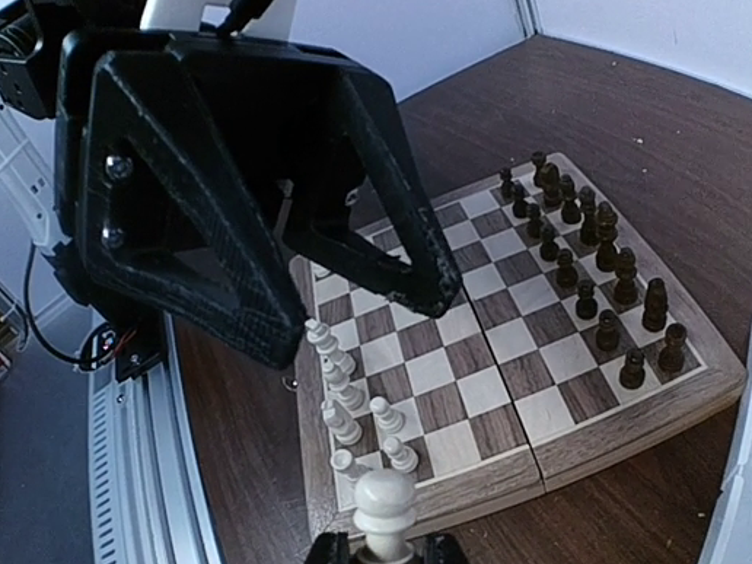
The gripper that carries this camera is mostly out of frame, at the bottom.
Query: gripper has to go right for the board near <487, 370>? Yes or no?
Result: Yes.
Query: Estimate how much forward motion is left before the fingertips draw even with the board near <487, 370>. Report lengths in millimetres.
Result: Roughly 205 mm ahead of the tips.
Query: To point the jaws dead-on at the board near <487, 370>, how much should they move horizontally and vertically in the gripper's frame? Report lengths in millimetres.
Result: Move 69 mm to the right and 85 mm down.
